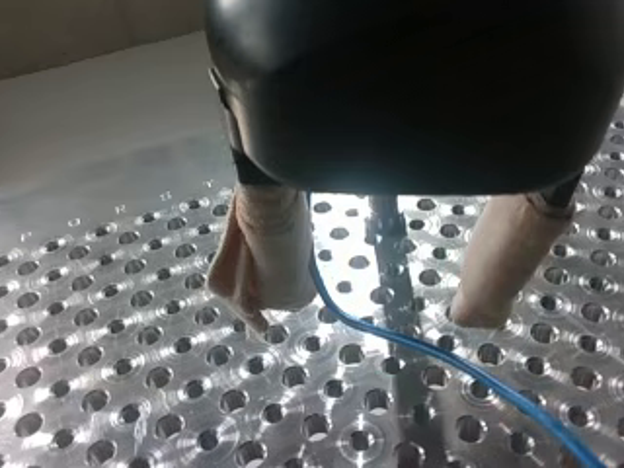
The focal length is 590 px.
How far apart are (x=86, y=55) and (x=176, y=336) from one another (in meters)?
2.25

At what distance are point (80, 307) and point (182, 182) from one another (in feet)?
0.27

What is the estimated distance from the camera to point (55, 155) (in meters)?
1.73

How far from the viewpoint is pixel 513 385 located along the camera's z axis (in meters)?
0.17

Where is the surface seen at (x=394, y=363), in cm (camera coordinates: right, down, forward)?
(2.6, 4.1, 18.7)

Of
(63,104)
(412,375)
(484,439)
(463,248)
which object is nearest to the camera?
(484,439)

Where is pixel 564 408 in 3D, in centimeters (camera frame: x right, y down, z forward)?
(7.3, 5.1, 16.6)

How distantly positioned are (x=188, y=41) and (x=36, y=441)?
226.1 cm

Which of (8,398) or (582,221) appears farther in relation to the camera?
(582,221)

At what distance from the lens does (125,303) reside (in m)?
0.23

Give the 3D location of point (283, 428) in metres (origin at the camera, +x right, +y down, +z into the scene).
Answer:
(-0.008, 0.057, 0.174)

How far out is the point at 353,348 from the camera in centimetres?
19.4

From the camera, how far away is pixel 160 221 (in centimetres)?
26.3

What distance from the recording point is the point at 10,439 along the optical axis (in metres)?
0.19

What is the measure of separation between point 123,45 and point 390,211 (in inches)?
87.78

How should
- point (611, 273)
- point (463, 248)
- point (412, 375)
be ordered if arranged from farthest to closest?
1. point (463, 248)
2. point (611, 273)
3. point (412, 375)

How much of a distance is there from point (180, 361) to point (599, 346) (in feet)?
0.45

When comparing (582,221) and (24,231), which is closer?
(582,221)

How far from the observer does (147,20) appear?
2.23 meters

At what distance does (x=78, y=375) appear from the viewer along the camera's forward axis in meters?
0.20

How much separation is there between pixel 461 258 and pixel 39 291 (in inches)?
6.37

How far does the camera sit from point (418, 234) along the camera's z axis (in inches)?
9.22

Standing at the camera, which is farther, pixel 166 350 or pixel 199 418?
pixel 166 350
